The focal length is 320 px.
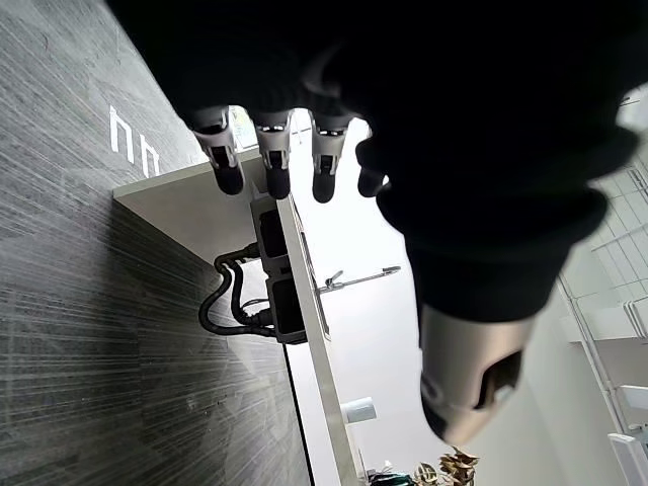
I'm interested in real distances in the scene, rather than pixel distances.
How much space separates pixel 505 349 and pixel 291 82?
0.242 ft

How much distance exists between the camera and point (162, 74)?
6.8 centimetres

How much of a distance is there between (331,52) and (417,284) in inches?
1.89

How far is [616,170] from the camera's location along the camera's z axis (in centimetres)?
4.8

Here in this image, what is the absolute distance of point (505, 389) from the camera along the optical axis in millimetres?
71

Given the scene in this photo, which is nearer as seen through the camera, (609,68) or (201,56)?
(609,68)

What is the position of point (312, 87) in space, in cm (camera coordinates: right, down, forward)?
(-0.4, -3.9, 7.0)

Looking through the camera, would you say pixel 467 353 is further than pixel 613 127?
Yes

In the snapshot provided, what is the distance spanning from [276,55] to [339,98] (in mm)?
15

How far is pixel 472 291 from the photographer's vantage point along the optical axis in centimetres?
5.8

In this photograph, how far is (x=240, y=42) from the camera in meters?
0.060

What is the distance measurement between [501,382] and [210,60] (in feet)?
0.303

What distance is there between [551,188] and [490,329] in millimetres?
28

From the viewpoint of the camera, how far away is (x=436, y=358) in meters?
0.070

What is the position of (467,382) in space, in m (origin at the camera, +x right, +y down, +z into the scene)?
(0.031, 0.026, 0.069)

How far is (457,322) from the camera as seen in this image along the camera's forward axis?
0.063m

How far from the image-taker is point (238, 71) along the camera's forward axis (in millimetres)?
66

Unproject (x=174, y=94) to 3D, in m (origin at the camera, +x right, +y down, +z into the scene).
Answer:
(-0.037, -0.040, 0.075)

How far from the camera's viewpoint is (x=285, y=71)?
66 mm

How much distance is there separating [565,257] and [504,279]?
0.011 metres
